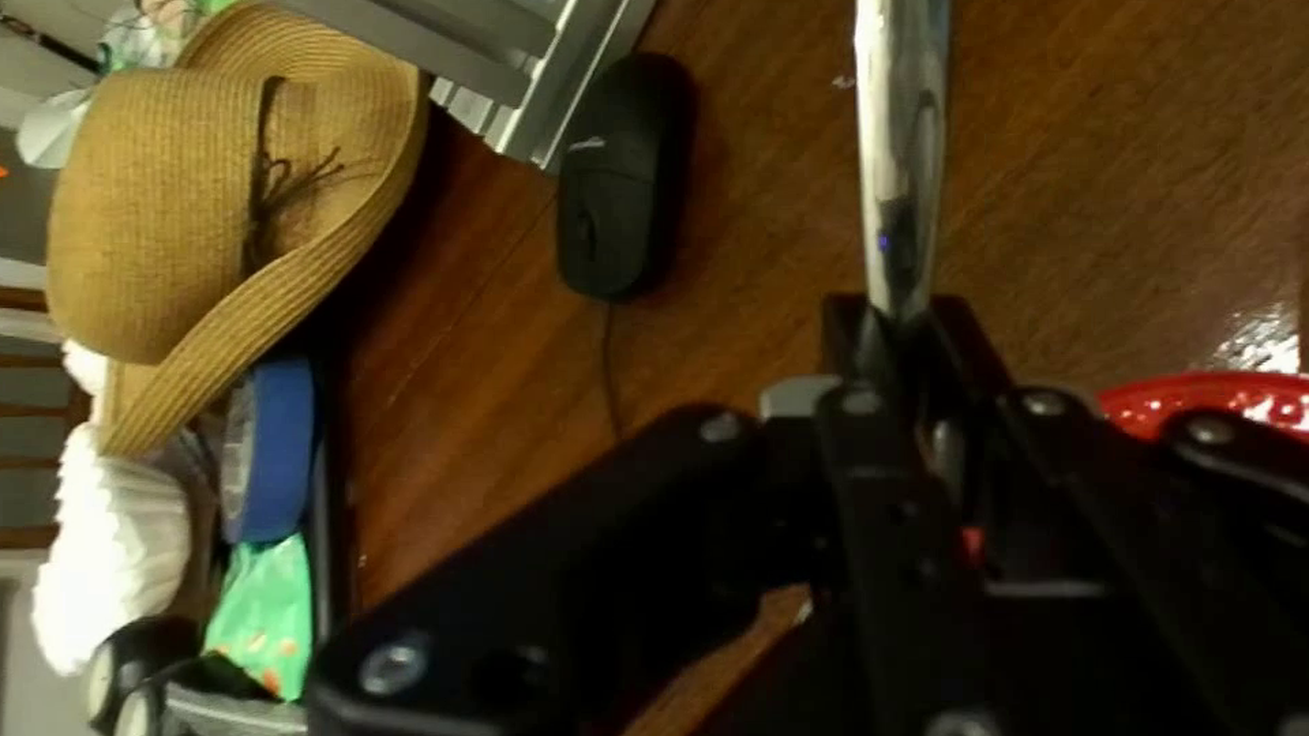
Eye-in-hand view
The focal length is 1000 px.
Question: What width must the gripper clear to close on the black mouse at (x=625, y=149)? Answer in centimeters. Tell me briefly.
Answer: Looks like 5.3 cm.

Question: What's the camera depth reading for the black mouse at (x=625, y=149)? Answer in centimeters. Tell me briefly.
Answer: Depth: 38.7 cm.

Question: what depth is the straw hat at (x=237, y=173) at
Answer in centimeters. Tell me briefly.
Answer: Estimated at 50.2 cm.

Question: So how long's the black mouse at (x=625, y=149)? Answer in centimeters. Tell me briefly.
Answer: I'd put the black mouse at (x=625, y=149) at 10.3 cm.

